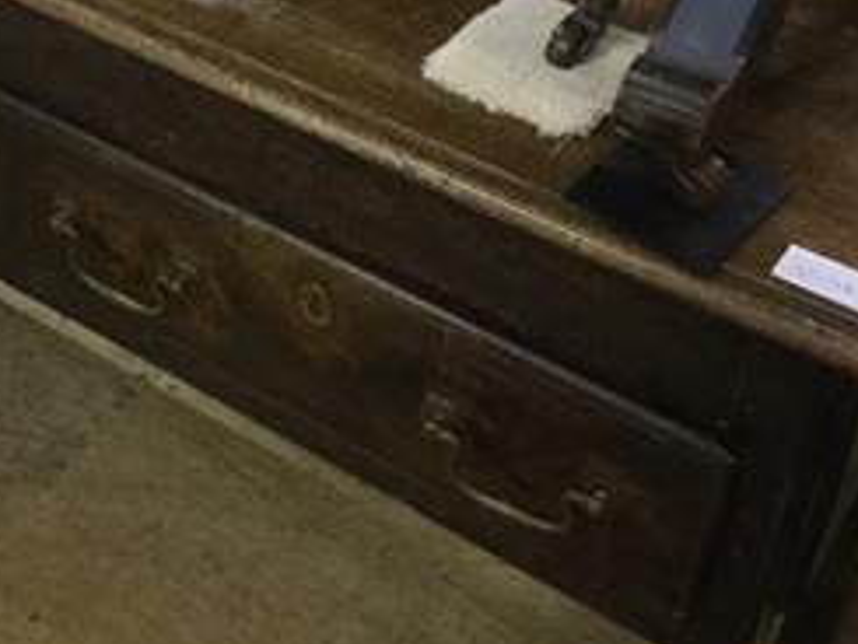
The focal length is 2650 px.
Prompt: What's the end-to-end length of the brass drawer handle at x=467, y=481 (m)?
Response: ~0.105 meters

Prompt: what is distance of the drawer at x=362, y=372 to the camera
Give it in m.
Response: ~1.534 meters

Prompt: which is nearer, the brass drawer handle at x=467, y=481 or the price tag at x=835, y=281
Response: the price tag

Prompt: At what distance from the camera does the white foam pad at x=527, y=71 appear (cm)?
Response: ~143.1 centimeters

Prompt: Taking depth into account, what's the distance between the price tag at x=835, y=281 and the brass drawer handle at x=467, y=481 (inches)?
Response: ~11.5 inches

